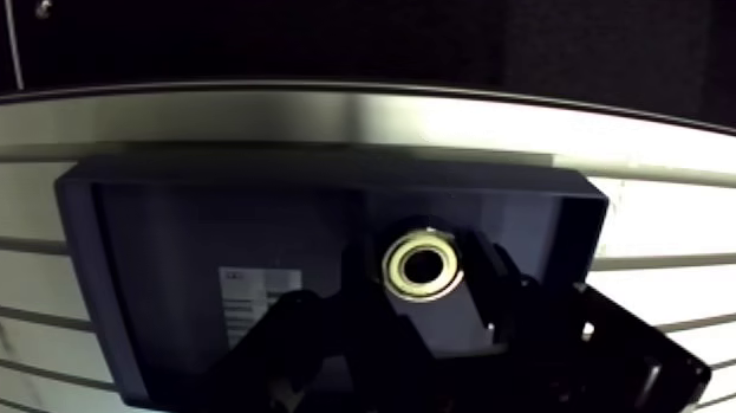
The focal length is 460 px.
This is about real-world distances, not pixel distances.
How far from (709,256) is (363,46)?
230 mm

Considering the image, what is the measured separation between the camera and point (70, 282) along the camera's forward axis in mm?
195

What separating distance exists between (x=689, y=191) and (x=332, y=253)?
0.183m

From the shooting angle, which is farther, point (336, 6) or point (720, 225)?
point (720, 225)

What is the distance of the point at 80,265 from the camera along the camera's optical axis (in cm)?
15.4

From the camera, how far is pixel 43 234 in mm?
182

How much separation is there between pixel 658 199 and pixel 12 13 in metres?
0.312

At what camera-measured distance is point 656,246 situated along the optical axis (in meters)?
0.204

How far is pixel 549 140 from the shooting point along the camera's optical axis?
0.177m

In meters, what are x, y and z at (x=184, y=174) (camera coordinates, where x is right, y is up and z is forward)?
(-0.062, 0.011, 0.145)

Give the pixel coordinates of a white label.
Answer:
(260, 297)

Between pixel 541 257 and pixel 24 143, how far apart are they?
0.796 feet

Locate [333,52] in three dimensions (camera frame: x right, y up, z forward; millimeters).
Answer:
(-12, 56, 159)

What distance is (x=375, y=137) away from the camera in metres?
0.173

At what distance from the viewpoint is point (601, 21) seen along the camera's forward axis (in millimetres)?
157

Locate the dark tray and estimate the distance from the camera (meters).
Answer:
(318, 175), 0.154 meters

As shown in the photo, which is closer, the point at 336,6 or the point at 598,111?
the point at 336,6

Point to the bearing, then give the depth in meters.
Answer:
[424,265], 0.180 meters

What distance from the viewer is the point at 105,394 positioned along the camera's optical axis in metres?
0.232
